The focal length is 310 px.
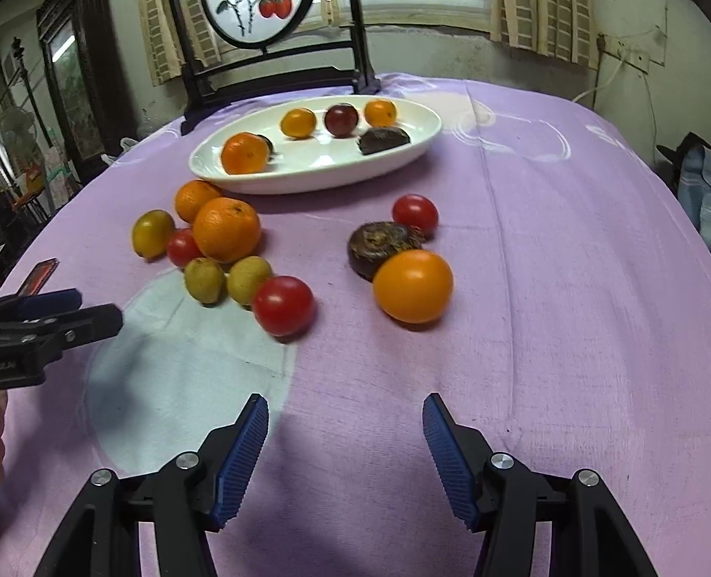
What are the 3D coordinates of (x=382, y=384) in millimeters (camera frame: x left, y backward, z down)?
(-12, -134, 42)

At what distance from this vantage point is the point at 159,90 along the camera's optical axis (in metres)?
1.080

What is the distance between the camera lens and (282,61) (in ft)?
3.097

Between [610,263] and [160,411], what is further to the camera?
[610,263]

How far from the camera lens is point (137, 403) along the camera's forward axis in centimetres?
13.3

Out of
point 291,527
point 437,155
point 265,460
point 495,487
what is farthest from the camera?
point 437,155

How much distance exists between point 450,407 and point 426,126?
0.274 metres

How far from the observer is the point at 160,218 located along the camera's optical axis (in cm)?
21.1

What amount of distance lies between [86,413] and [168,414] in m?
0.071

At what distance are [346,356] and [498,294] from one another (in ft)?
0.292

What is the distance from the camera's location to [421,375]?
13.5 centimetres

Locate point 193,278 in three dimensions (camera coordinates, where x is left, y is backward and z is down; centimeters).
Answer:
(9.4, -16.6, -0.7)

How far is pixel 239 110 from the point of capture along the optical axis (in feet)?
1.594

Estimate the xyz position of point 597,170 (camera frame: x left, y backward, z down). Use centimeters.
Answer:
(-26.1, -24.8, -13.6)

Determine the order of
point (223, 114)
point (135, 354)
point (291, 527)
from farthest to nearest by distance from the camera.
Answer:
1. point (223, 114)
2. point (135, 354)
3. point (291, 527)

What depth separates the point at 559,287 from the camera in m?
0.158

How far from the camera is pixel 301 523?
9.5 centimetres

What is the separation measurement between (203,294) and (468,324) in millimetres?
147

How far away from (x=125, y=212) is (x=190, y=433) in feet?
0.994

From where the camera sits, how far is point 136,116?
1174 millimetres

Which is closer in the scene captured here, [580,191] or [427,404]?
[427,404]

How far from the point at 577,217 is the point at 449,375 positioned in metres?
0.177

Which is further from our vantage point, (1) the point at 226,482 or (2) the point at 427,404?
(2) the point at 427,404
